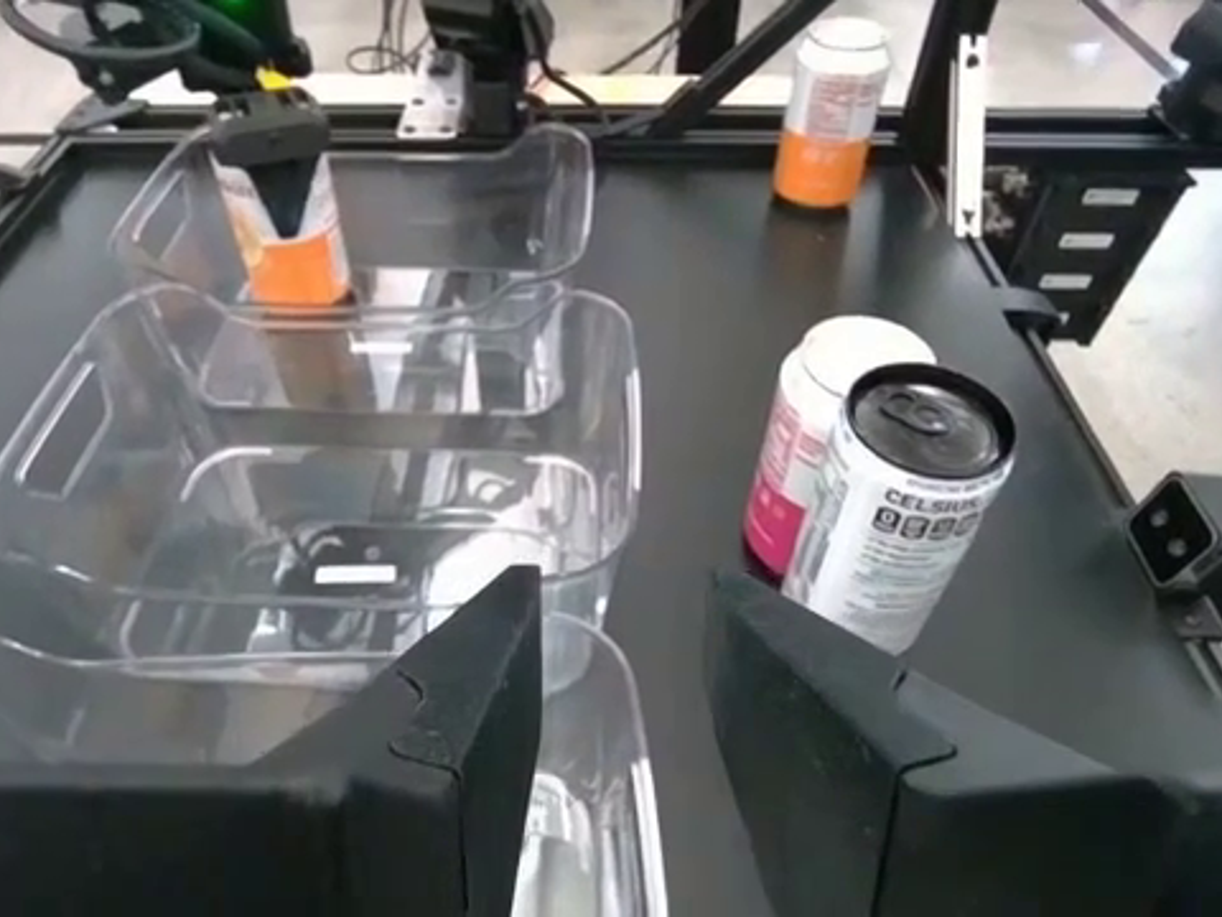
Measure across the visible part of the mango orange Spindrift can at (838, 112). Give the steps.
Physical size ≈ 6.5 cm
Edge pixels: (790, 103), (875, 120)
Size in the image = √((875 − 790)² + (120 − 103)²) = 87 px
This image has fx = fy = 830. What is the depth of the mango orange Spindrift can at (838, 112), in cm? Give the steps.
Distance = focal length × physical size ÷ size in the image = 830 × 6.5 ÷ 87 = 62.0 cm
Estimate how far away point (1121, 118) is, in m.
0.764
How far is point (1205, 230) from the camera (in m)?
2.334
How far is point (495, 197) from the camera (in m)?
0.686
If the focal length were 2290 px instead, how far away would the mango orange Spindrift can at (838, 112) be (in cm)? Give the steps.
Distance = focal length × physical size ÷ size in the image = 2290 × 6.5 ÷ 87 = 171.1 cm
